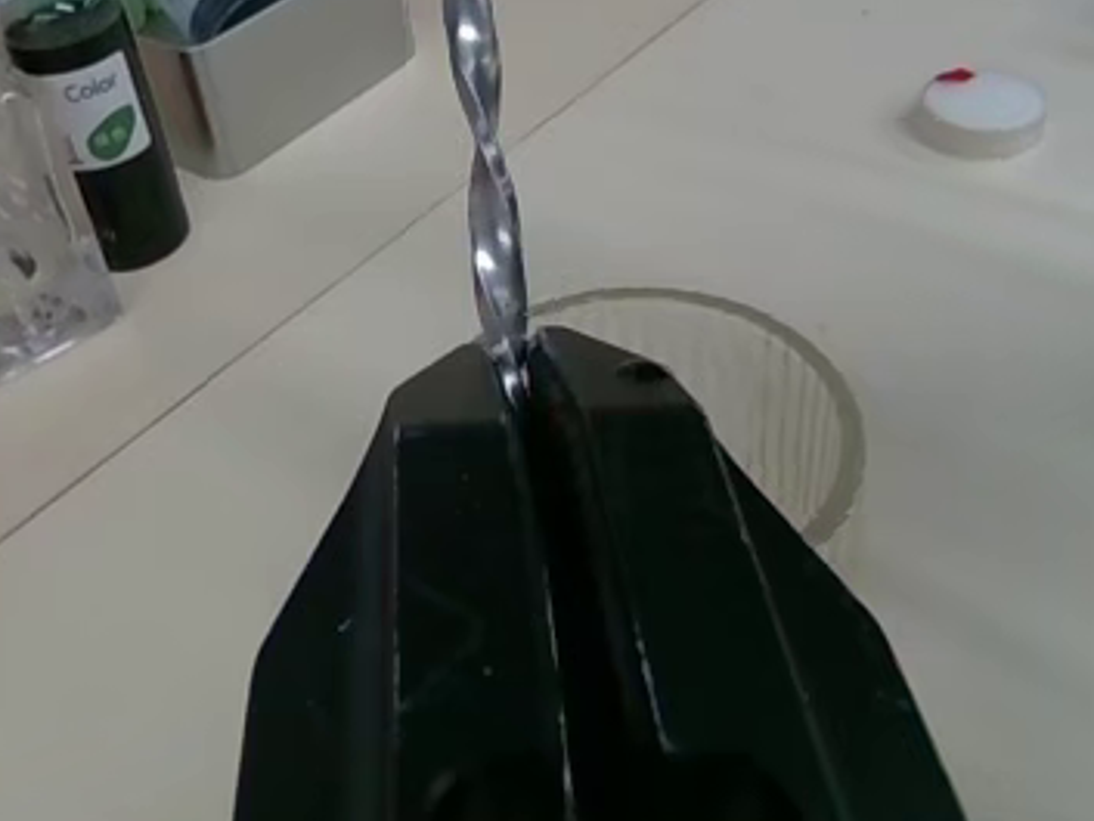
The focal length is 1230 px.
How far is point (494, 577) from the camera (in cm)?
6.3
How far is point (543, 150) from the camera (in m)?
0.435
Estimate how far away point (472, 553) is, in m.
0.065
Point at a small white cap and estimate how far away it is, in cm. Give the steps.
Position in the image: (980, 113)
Opposite edges: (919, 109), (1042, 121)
Span in the image = √((1042 - 919)² + (121 - 109)²) = 124 px
Physical span ≈ 3.7 cm
Distance = focal length × physical span / span in the image = 1230 × 3.7 / 124 = 36.7 cm
